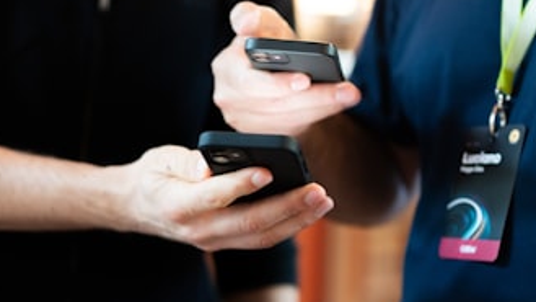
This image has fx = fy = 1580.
estimated depth of the id badge:
1.51 m
estimated depth of point [204, 79]:
1.50 m
estimated depth of the black smartphone at [256, 155]:
1.33 m
estimated depth of point [268, 293]:
1.74 m
estimated depth of point [0, 185]:
1.54 m
estimated depth of point [180, 31]:
1.51 m
